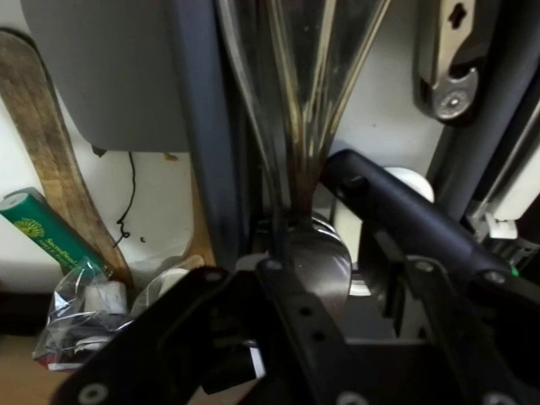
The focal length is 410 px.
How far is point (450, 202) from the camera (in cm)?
20.1
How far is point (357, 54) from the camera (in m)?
0.140
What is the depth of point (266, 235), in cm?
21.7
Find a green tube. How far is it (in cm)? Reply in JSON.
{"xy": [25, 208], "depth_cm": 23.1}
